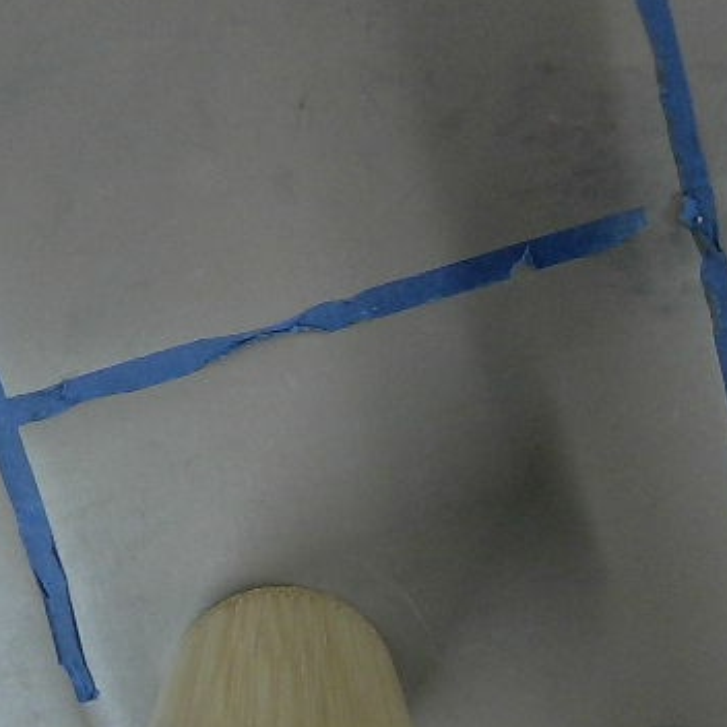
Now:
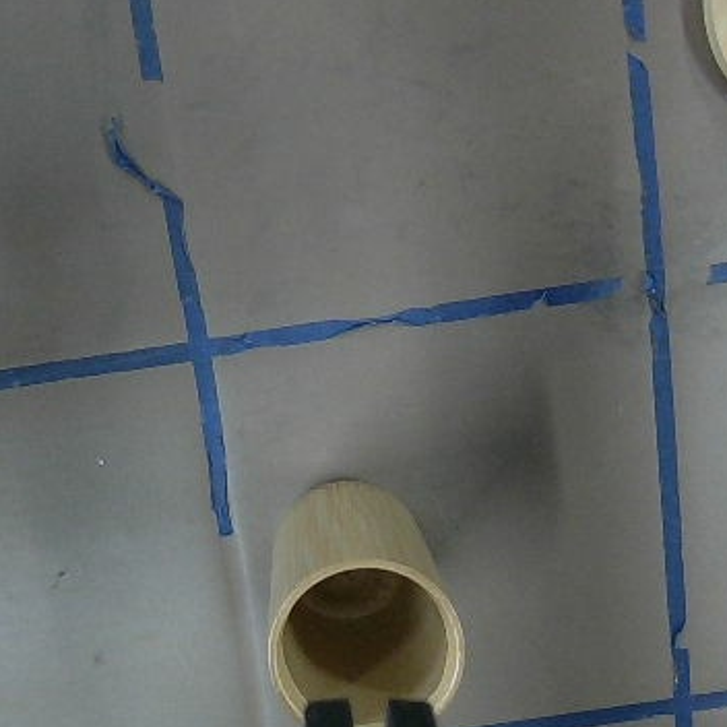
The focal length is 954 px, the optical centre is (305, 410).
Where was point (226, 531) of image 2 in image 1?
[86, 695]
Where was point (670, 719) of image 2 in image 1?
out of view
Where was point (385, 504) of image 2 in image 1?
[317, 629]
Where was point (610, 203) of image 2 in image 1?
[608, 91]
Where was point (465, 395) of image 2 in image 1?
[427, 428]
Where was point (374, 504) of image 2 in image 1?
[297, 634]
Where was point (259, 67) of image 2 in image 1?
out of view
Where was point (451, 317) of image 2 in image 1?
[384, 308]
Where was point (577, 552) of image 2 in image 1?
[641, 646]
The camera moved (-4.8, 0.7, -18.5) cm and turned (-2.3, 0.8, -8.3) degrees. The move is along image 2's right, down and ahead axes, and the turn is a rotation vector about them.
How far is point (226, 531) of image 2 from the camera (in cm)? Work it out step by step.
Same point in image 1: (86, 695)
Lens distortion: small
Corrected for the turn = (86, 695) rotated by (2.3, -0.8, 8.3) degrees = (38, 620)
Shift in x = 38 - 226 = -188 px
Pixels from centre = 38 - 305 = -267 px
Depth = (focal length * move right - pixels from centre * move ahead) / shift = (954 * (-4.8) - (-267) * (-18.5)) / (-188) = (-4579.2 - 4939.5) / (-188) = -9518.7 / (-188) = 50.6 cm
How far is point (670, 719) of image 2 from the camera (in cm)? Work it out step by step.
Same point in image 1: out of view, so can't triangulate
Depth ≈ 53.9 cm
